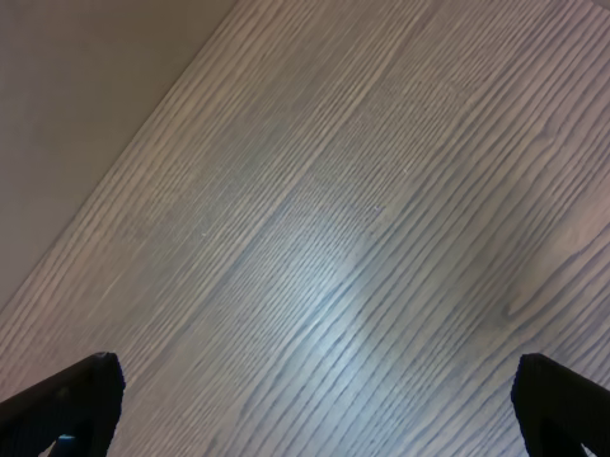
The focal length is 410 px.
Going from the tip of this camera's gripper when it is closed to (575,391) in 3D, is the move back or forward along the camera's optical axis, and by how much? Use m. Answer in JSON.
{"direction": "back", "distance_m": 0.022}

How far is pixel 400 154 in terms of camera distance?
363mm

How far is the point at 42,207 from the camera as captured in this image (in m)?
0.389

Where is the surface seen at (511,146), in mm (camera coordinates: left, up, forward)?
(-175, 69, 343)

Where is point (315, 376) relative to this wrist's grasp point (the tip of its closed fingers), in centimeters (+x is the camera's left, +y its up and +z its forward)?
(-0.8, -9.3, 26.1)

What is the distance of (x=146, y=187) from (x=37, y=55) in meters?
0.149

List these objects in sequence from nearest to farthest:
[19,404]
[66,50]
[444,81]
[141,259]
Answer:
[19,404] < [66,50] < [444,81] < [141,259]

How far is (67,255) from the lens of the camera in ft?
1.390

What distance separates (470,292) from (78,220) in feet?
1.265

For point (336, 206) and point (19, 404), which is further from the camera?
point (336, 206)

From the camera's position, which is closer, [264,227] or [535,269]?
[535,269]

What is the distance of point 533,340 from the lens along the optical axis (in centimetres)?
32.3

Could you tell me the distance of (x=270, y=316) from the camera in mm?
371

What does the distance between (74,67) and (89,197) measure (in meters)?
0.146

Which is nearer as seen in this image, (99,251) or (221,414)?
(221,414)

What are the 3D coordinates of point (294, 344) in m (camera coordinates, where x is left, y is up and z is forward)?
(0.009, -0.102, 0.363)

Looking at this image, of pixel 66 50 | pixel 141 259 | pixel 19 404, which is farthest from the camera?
pixel 141 259

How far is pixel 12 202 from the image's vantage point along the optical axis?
35.8 centimetres

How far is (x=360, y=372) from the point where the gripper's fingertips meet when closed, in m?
0.272

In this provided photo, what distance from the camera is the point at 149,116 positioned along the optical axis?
0.421m

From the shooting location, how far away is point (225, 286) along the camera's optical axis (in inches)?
15.09

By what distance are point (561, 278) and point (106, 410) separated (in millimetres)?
341

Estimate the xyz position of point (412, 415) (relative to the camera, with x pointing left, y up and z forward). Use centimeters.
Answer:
(-8.8, -15.4, 33.5)

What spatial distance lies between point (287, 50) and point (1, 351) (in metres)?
0.423

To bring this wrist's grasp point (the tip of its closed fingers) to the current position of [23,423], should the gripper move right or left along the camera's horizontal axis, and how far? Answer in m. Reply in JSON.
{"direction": "left", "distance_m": 0.046}

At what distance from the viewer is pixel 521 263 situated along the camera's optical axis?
1.086ft

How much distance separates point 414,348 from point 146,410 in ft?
0.831
